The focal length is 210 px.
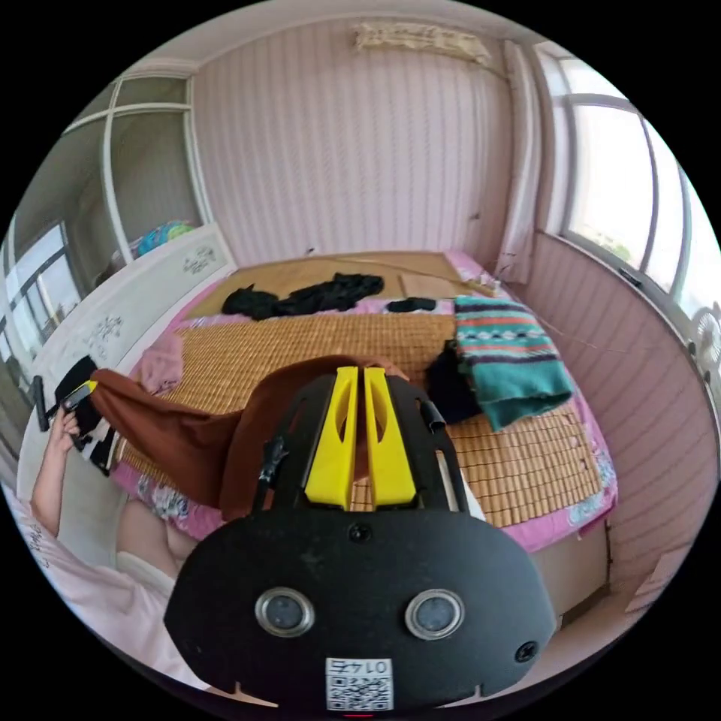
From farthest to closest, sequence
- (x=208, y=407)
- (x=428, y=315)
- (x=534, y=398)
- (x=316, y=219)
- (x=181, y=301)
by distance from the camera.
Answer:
(x=316, y=219), (x=181, y=301), (x=428, y=315), (x=208, y=407), (x=534, y=398)

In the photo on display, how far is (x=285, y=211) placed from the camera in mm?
1445

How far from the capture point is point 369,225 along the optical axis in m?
1.533

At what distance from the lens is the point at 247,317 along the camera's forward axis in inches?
40.72

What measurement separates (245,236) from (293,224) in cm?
49.9

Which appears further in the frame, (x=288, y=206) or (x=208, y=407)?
(x=288, y=206)

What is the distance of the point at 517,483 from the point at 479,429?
0.567 ft

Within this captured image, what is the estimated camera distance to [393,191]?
1.310 metres

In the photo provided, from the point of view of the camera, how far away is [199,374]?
0.751m

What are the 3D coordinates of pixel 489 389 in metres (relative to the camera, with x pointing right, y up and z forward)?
(0.283, -0.047, 0.417)

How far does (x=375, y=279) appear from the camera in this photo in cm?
112.4

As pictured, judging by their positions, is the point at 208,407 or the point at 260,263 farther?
the point at 260,263

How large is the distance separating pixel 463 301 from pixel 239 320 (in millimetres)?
1072

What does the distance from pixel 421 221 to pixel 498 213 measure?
68.8cm

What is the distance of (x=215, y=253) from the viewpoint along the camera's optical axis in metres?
1.491

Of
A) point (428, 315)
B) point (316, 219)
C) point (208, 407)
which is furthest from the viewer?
point (316, 219)

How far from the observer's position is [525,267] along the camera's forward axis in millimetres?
1267

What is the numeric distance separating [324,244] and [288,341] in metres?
1.282

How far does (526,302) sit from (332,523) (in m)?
2.019

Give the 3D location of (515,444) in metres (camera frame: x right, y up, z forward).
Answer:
(0.407, -0.201, 0.449)

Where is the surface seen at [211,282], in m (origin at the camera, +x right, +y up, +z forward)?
(-1.328, 0.751, 1.490)

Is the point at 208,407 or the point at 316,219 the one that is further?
the point at 316,219

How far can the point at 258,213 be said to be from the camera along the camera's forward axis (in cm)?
143.6
